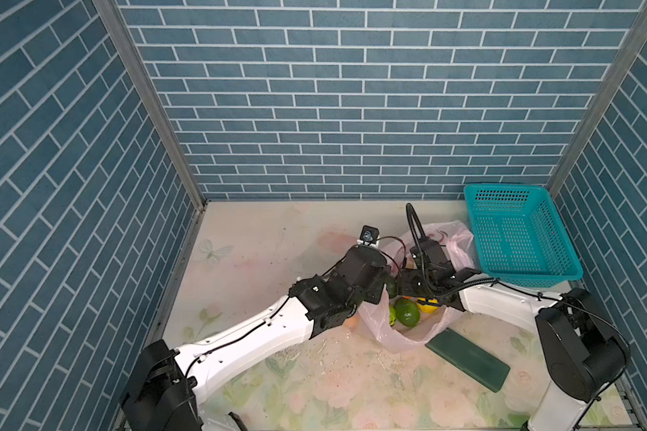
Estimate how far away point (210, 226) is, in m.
1.18
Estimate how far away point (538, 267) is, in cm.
107.9
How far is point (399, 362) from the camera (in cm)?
88.6
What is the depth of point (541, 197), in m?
1.14
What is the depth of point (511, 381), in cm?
85.5
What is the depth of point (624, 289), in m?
0.92
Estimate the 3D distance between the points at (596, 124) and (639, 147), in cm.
18.5
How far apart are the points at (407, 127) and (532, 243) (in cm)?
52.9
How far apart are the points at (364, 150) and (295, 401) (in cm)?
72.1
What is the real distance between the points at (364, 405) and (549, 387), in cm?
41.6
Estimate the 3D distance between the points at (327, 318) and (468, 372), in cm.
48.2
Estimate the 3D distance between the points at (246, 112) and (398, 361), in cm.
78.4
